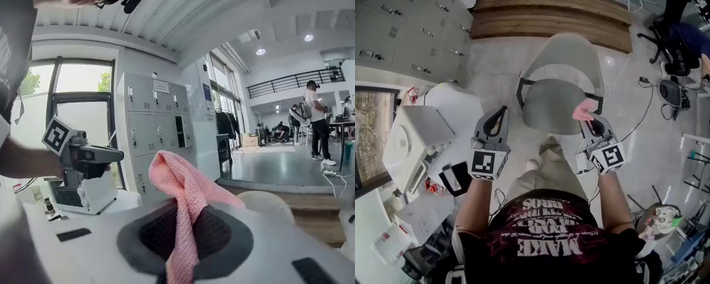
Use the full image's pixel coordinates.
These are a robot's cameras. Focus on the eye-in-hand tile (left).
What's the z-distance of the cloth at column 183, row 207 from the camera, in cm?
8.8
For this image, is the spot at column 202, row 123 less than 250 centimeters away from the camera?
yep
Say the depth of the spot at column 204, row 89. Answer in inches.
100.6
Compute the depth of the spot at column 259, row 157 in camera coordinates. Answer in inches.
96.5
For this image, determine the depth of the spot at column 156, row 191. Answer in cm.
109.7
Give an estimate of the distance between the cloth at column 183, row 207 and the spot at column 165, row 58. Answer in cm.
241.9
